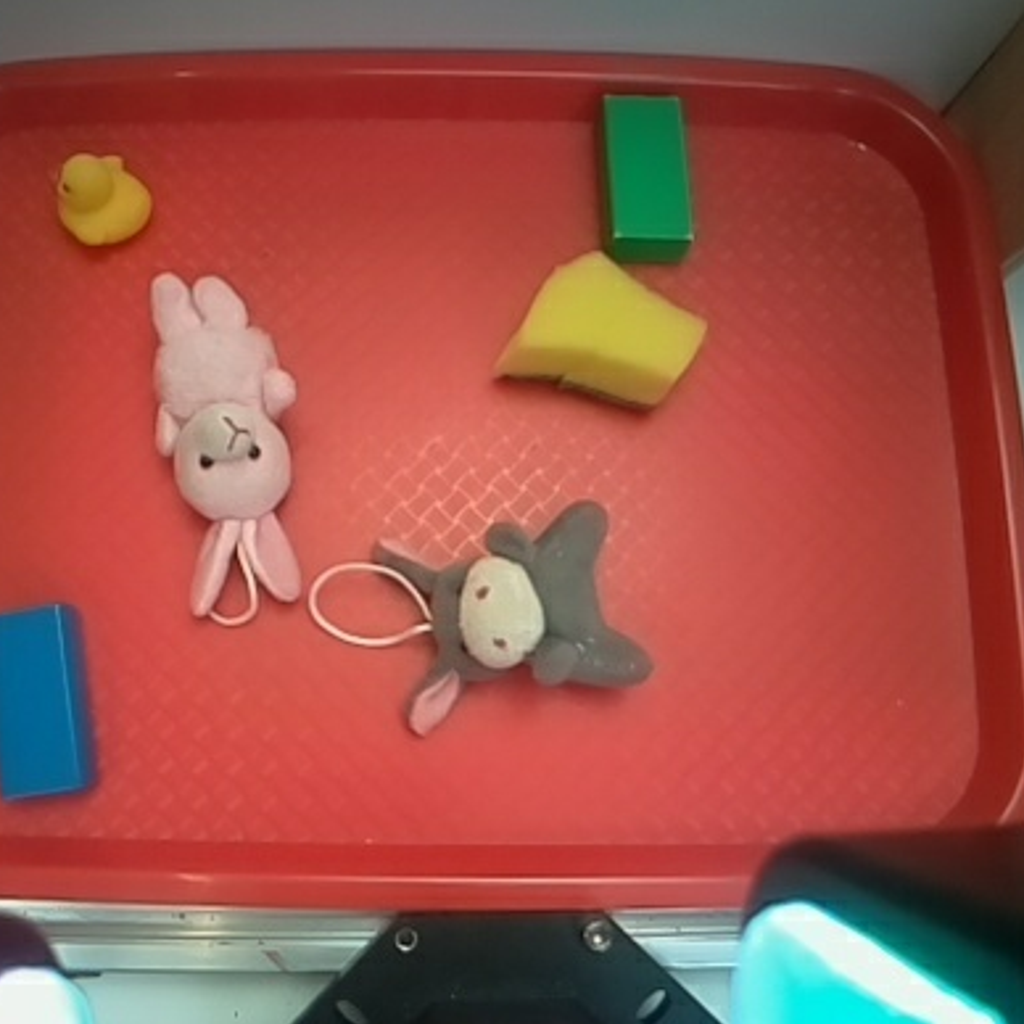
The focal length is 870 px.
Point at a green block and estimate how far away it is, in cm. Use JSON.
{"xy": [645, 172], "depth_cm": 31.2}
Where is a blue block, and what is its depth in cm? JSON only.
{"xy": [38, 700], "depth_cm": 28.7}
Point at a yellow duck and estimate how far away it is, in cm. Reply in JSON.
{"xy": [101, 199], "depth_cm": 30.9}
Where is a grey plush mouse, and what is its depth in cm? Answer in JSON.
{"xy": [515, 610], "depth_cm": 26.4}
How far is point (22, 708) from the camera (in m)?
0.287
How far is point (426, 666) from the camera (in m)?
0.296
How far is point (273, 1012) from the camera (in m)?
0.289
